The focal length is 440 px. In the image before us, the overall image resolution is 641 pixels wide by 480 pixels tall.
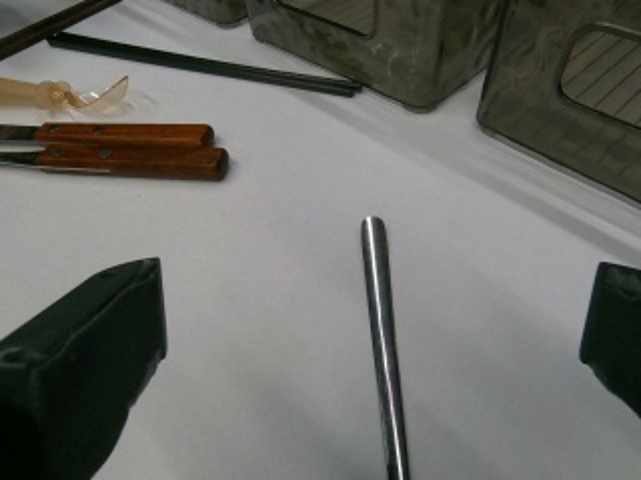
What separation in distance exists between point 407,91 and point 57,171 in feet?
0.60

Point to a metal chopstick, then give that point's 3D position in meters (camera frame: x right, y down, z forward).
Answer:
[383, 339], at (0.021, 0.034, 0.148)

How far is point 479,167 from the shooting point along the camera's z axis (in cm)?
19.6

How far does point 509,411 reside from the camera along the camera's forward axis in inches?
5.07

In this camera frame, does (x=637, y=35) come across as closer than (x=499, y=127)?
Yes

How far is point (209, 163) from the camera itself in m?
0.20

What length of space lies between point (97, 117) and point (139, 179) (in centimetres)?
7.0

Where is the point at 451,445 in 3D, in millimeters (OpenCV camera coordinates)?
(38, 59, 125)

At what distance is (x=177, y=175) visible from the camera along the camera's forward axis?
20.9 cm

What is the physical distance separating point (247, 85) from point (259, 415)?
0.630 ft

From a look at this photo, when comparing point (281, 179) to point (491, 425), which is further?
point (281, 179)

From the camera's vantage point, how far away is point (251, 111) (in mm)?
241

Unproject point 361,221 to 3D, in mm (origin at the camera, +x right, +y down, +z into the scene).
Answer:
(17, -8, 183)

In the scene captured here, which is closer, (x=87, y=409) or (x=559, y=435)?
(x=87, y=409)

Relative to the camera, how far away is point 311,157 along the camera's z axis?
211 millimetres

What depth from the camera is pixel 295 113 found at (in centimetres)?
23.6

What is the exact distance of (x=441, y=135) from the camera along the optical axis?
0.696 feet

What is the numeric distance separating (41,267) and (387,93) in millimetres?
185
